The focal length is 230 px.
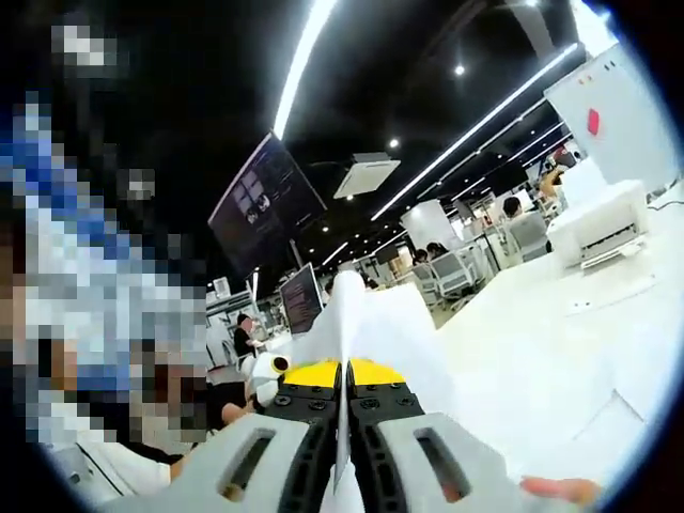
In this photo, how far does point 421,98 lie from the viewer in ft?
7.621

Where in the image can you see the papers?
(369,309)

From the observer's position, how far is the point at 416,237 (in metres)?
5.093

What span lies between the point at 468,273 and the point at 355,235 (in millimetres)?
3061

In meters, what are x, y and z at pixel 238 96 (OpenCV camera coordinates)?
(-0.946, -1.485, 1.489)

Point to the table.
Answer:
[556, 363]

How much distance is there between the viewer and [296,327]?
2.896 feet

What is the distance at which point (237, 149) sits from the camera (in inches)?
82.71

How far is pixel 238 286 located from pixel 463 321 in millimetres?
5038

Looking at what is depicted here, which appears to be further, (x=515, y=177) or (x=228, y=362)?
(x=228, y=362)

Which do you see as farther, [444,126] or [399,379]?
[444,126]

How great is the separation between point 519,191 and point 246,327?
451.8 cm

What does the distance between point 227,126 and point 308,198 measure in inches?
73.83

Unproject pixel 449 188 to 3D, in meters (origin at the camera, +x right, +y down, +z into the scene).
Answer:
(2.837, -1.885, 5.300)

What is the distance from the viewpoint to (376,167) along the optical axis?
3.168 metres

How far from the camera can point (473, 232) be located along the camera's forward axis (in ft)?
10.814

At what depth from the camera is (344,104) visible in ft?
6.994

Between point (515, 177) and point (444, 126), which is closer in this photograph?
point (515, 177)

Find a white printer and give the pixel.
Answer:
[611, 230]

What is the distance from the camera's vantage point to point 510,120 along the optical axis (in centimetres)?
315.0
